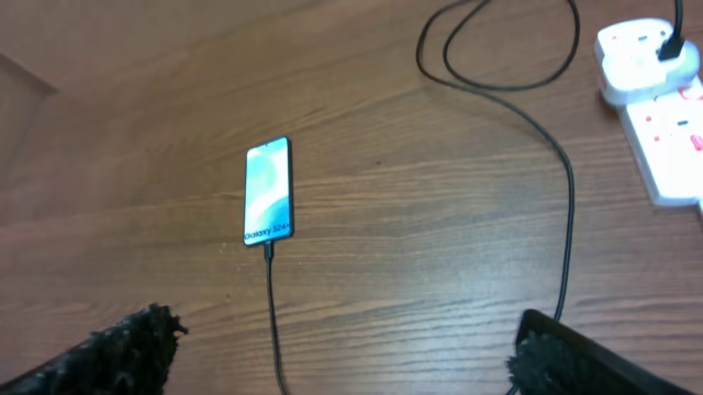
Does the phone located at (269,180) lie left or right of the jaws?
Relative to the gripper, the phone located at (269,180) is on the left.
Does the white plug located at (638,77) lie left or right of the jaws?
Relative to the gripper, the white plug located at (638,77) is on the right.
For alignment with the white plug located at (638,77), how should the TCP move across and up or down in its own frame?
To line the gripper up with the white plug located at (638,77) in its own frame, it should move 26.5 cm to the right and 3.6 cm up.
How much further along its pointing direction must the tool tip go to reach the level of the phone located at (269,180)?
Looking down the gripper's axis, the fingertips are behind the phone located at (269,180) by 39.9 cm.
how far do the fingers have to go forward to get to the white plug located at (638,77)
Along the gripper's pointing direction, the white plug located at (638,77) lies ahead of the fingertips by 27.1 cm.
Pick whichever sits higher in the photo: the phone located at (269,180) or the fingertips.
The phone located at (269,180) is higher in the photo.
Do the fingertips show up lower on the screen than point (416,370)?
No.
